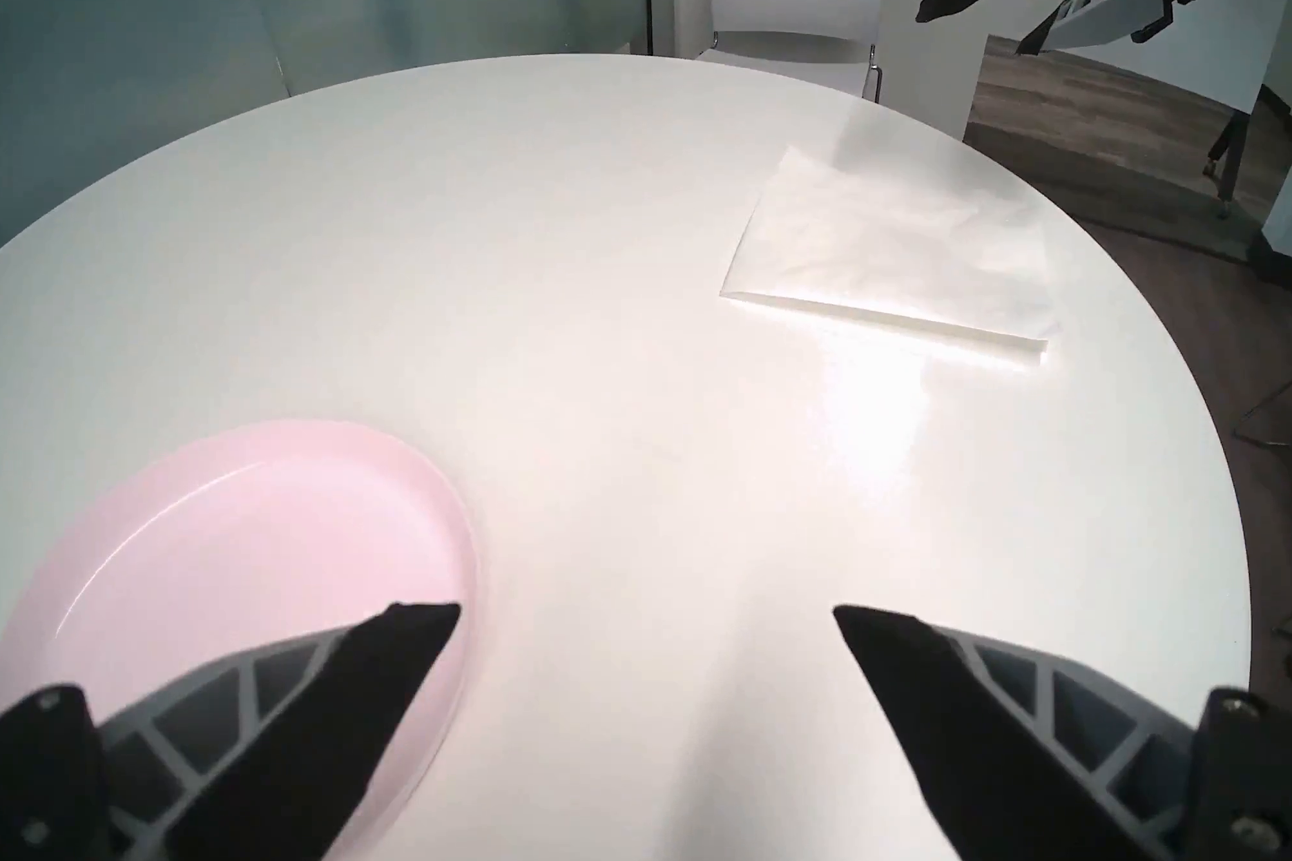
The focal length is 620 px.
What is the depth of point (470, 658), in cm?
19.8
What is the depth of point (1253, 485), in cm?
112.4
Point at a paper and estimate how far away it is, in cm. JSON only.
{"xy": [941, 257], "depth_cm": 34.2}
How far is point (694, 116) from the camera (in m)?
0.501
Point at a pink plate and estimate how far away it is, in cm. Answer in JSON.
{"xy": [265, 532], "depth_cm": 23.2}
